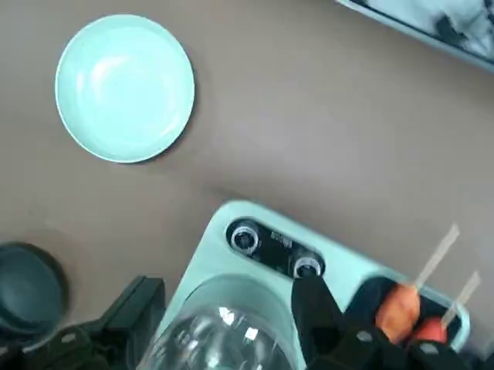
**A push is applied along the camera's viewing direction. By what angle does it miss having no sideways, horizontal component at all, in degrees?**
7°.

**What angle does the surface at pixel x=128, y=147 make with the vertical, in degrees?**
67°.

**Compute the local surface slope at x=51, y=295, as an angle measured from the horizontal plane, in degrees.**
15°.

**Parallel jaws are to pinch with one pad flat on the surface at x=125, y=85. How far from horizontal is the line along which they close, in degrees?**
90°.

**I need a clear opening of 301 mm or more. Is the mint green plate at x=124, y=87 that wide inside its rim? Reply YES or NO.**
NO.

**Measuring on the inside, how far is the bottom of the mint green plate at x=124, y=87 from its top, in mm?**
16 mm.

